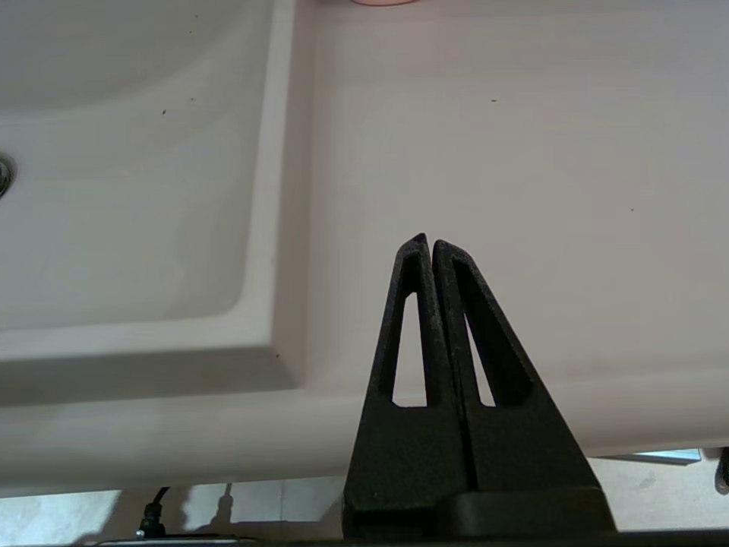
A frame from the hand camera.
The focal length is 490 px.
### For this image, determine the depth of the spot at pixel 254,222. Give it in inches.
The spot at pixel 254,222 sits about 9.7 in away.

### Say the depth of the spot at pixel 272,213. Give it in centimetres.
Looks like 24.9 cm.

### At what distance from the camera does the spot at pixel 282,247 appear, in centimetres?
I'd say 24.6 cm.

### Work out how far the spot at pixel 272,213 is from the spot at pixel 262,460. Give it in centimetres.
Approximately 12.1 cm.

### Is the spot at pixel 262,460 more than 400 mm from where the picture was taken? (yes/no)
no

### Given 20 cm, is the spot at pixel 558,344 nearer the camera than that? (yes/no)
no

